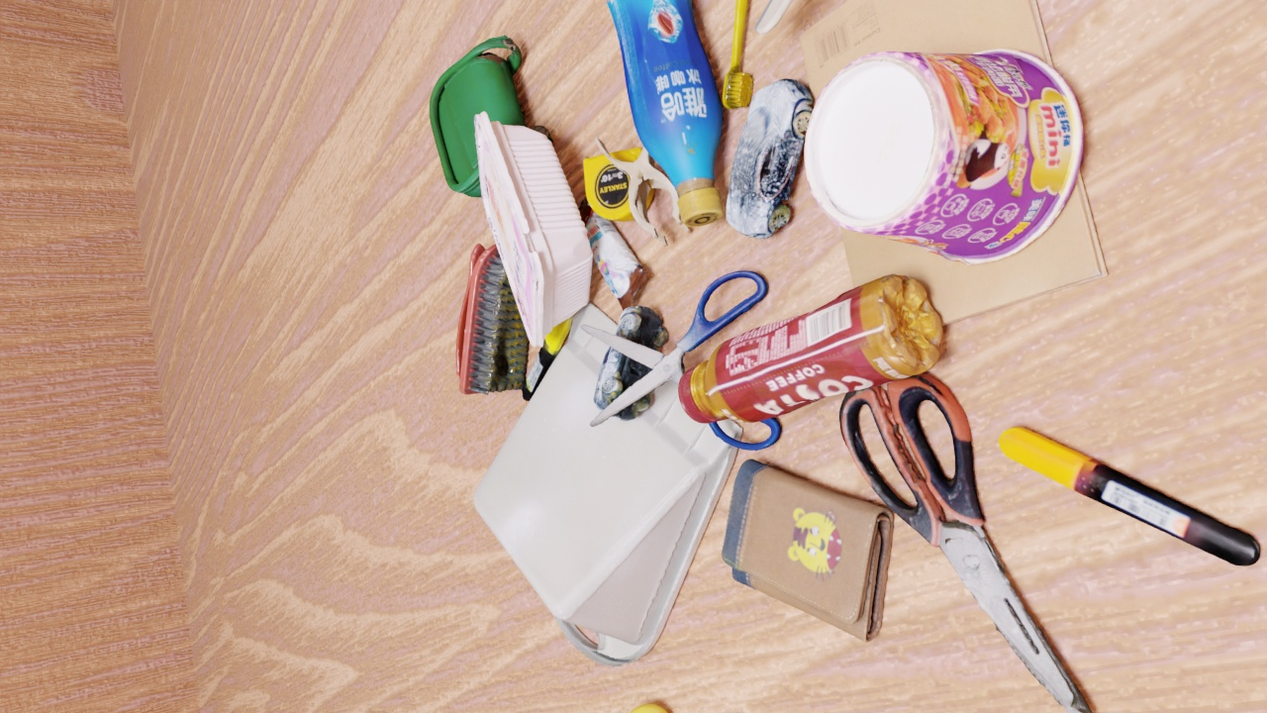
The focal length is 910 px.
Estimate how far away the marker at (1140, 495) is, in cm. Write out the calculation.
Edges: (1000, 434), (1257, 559)
Real span across the view ~ 13.9 cm
Span in pixels = sqrt((1257 - 1000)**2 + (559 - 434)**2) = 286 px
Depth = focal length * real span / span in pixels = 910 * 13.9 / 286 = 44.2 cm
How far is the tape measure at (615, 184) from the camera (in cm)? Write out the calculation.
Edges: (617, 150), (617, 221)
Real span across the view ~ 5.7 cm
Span in pixels = 221 - 150 = 71 px
Depth = focal length * real span / span in pixels = 910 * 5.7 / 71 = 73.1 cm
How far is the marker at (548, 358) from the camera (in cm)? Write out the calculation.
Edges: (571, 318), (524, 399)
Real span across the view ~ 8.8 cm
Span in pixels = sqrt((571 - 524)**2 + (399 - 318)**2) = 94 px
Depth = focal length * real span / span in pixels = 910 * 8.8 / 94 = 85.2 cm
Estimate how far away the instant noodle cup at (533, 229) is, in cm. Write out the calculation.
Edges: (485, 112), (559, 324)
Real span across the view ~ 19.2 cm
Span in pixels = sqrt((559 - 485)**2 + (324 - 112)**2) = 225 px
Depth = focal length * real span / span in pixels = 910 * 19.2 / 225 = 77.7 cm
